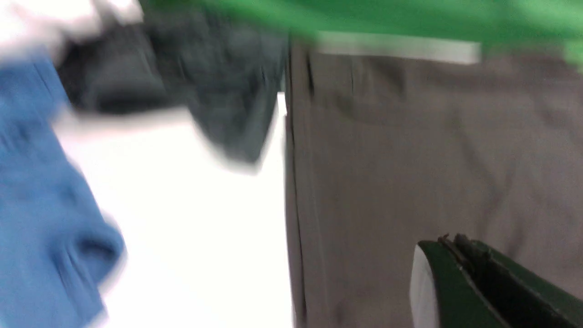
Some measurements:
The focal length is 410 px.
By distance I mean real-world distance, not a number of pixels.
I'm wondering how far pixel 178,143 is from pixel 48,14.

6.7 inches

Give the depth of pixel 48,14 relative to the camera.

15.4 inches

Estimate the true distance between pixel 224,280 and pixel 242,59.

9.4 inches

Which has the lower depth value, pixel 413,177 or pixel 224,280?

pixel 224,280

